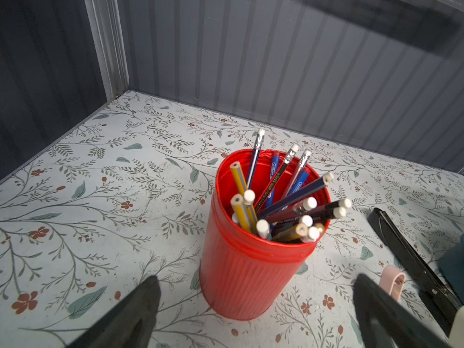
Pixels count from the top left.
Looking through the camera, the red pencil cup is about 144 mm away.
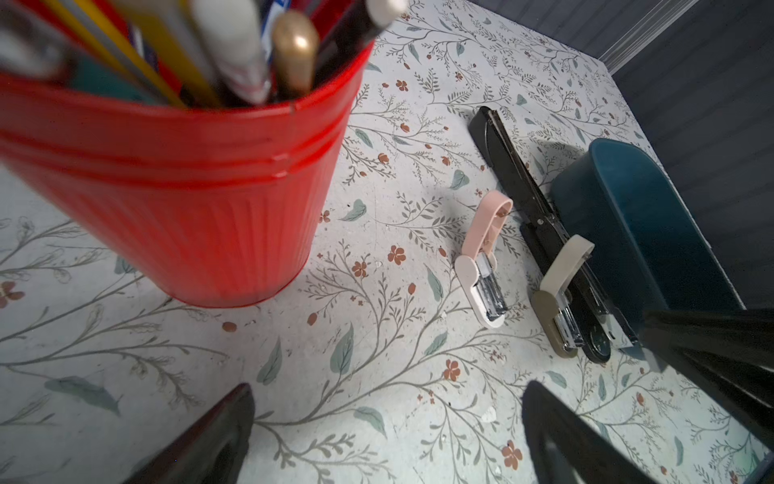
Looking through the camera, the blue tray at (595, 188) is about 298 mm away.
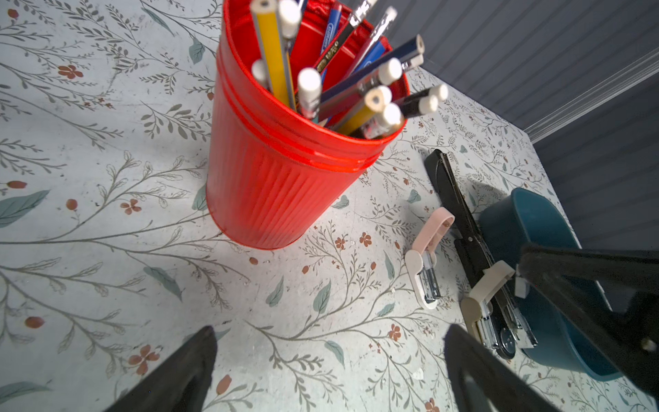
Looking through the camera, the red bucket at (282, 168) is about 110 mm away.
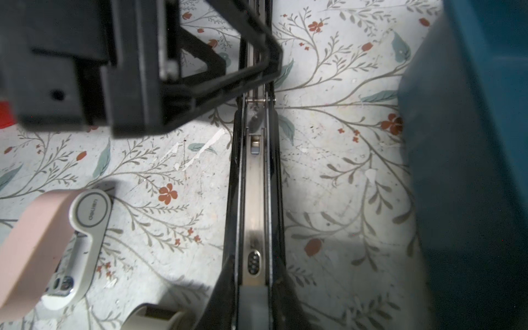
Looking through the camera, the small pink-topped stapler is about 100 mm away.
